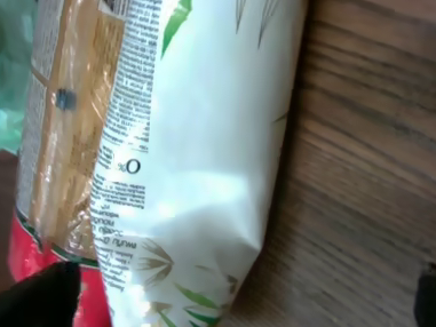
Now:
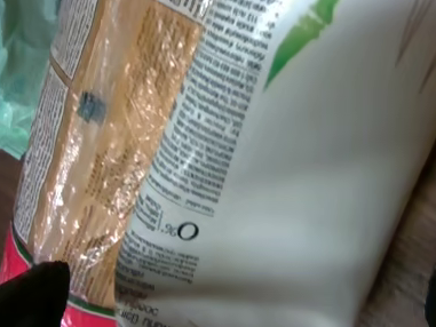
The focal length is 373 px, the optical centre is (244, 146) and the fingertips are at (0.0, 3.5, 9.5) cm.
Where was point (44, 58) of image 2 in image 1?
[27, 70]
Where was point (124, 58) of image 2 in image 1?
[85, 58]
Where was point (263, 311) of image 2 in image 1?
[195, 219]
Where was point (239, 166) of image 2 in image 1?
[157, 112]
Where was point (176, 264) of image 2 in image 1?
[130, 194]
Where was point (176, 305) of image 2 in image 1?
[135, 225]
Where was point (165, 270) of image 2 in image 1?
[124, 200]
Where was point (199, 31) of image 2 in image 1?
[123, 28]
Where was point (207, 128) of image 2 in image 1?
[132, 89]
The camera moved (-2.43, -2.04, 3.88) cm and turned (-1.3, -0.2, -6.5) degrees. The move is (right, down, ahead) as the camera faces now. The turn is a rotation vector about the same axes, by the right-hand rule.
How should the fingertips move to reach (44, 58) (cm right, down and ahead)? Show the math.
Same point in image 1: (27, 70)
Lens distortion: small
Corrected for the turn = (27, 70) rotated by (1.3, 0.2, 6.5) degrees = (38, 37)
Parallax in y = 37 - 58 = -21 px
Pixels from centre = 37 - 146 = -109 px
Depth = (focal length × move down - pixels from centre × move ahead) / parallax = (373 × (-2.04) - (-109) × 3.88) / (-21) = (-760.92 - (-422.92)) / (-21) = -338 / (-21) = 16.1 cm
Right of the camera ≈ -8.8 cm
Down from the camera ≈ -3.8 cm
From the fingertips = (right, down, depth) - fingertips = (-8.8, -3.8, 16.1) - (0.0, 3.5, 9.5) = (-8.8, -7.3, 6.6) cm
Is that point where the fingertips would close? no
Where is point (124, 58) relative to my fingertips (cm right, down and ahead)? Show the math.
Same point in image 1: (85, 58)
Lens distortion: small
Corrected for the turn = (85, 58) rotated by (1.3, 0.2, 6.5) degrees = (97, 32)
Parallax in x = 97 - 124 = -27 px
Pixels from centre = 97 - 244 = -147 px
Depth = (focal length × move right - pixels from centre × move ahead) / parallax = (373 × (-2.43) - (-147) × 3.88) / (-27) = (-906.39 - (-570.36)) / (-27) = -336.03 / (-27) = 12.4 cm
Right of the camera = (x - centre x) × depth / focal length = (124 - 244) × 12.4 / 373 = -4.0 cm
Down from the camera = (y - centre y) × depth / focal length = (58 - 146) × 12.4 / 373 = -2.9 cm
From the fingertips = (right, down, depth) - fingertips = (-4.0, -2.9, 12.4) - (0.0, 3.5, 9.5) = (-4.0, -6.4, 2.9) cm
Is that point where the fingertips would close? no
